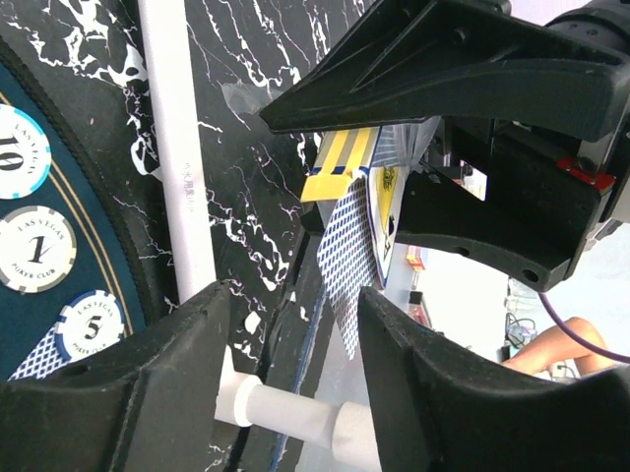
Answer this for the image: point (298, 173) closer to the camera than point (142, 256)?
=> nope
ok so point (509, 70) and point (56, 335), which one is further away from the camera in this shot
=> point (56, 335)
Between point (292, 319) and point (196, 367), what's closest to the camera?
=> point (196, 367)
